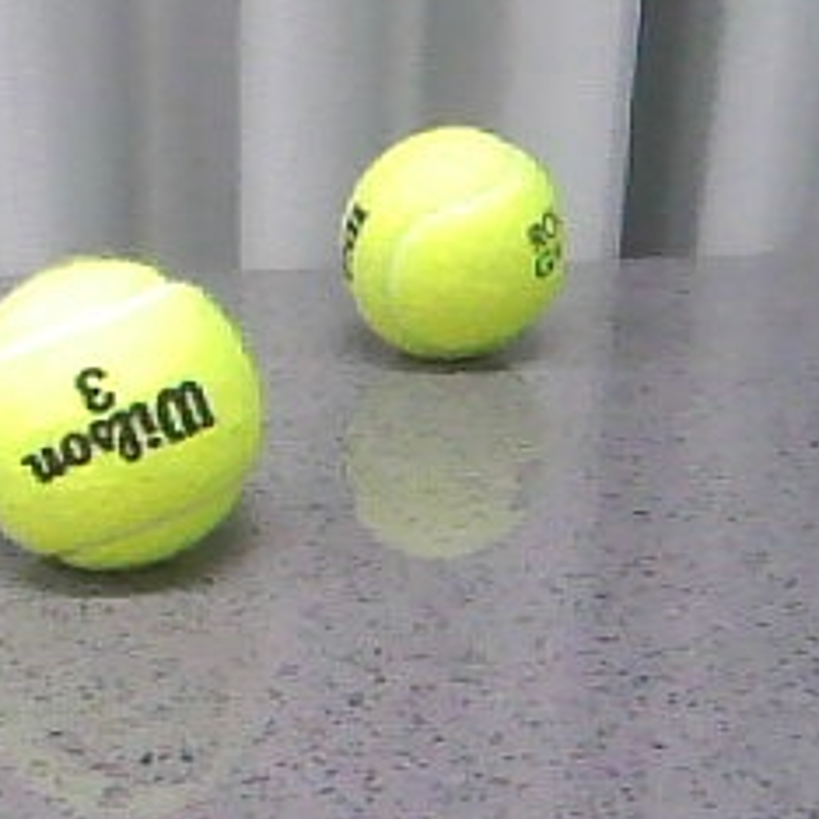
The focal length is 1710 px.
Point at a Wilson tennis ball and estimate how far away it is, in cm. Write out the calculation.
Pixel: (453, 236)
Endpoints: (451, 127), (451, 358)
Size in pixels = 358 − 127 = 231 px
Real size ≈ 6.9 cm
Distance = focal length × real size ÷ size in pixels = 1710 × 6.9 ÷ 231 = 51.1 cm
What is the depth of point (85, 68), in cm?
63.7
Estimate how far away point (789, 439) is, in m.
0.46
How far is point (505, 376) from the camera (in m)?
0.53
